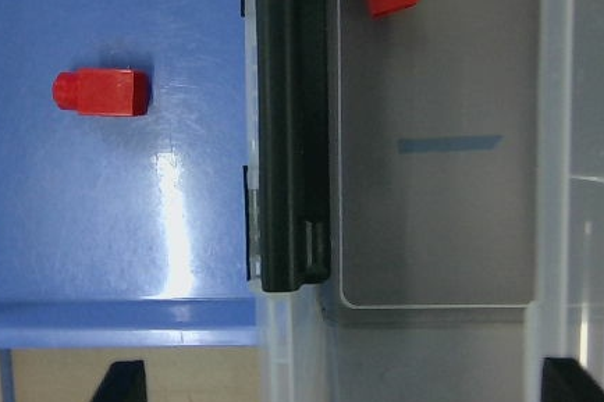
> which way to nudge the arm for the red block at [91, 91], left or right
left
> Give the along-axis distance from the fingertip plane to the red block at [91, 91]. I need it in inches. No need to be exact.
11
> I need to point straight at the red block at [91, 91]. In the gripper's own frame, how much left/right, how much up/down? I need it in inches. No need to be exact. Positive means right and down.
-6, -2
